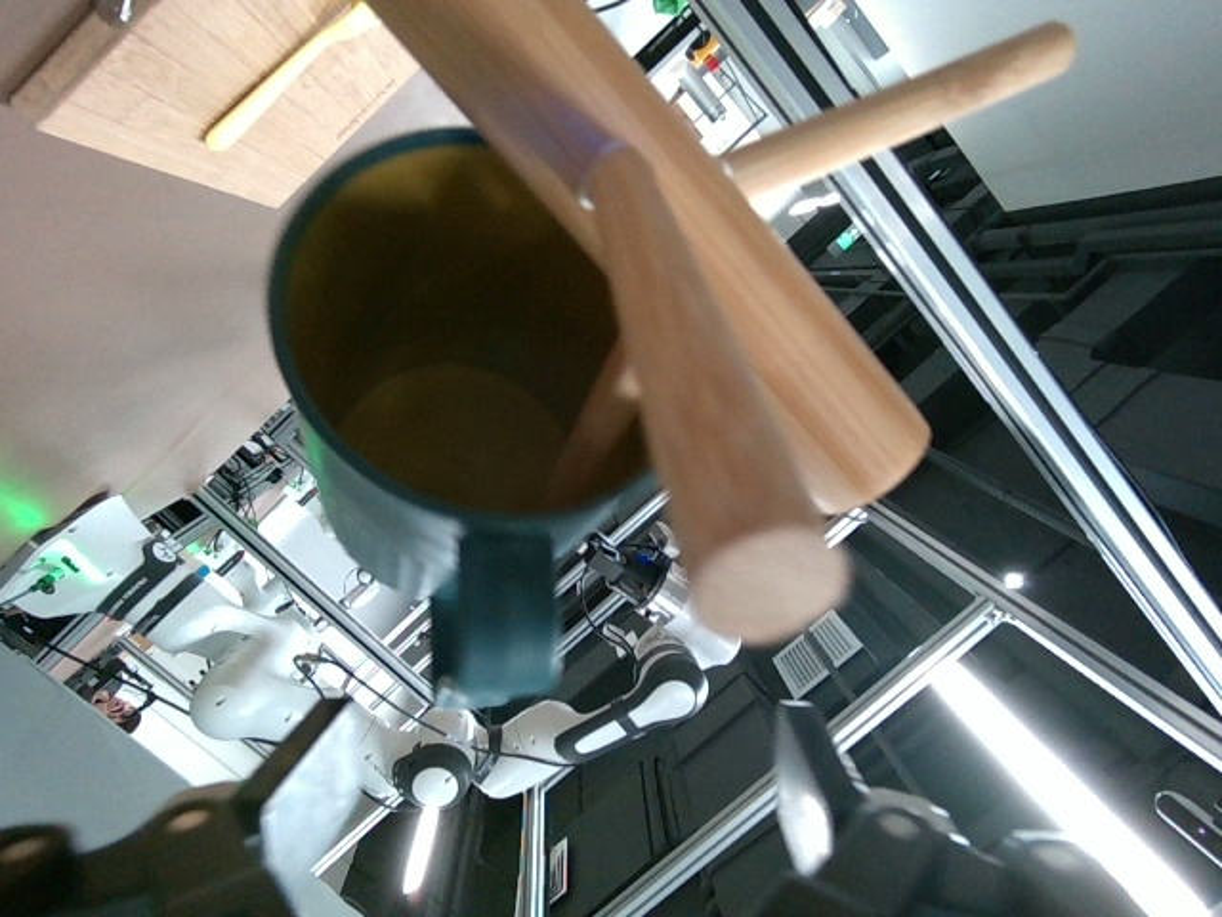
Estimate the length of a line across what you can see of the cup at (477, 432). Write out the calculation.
Physical span: about 10.1 cm
Edge pixels: (386, 144), (554, 674)
Span in the image = sqrt((554 - 386)^2 + (674 - 144)^2) = 556 px
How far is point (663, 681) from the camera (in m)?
1.10
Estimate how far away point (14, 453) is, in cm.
68.9
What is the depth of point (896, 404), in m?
0.12
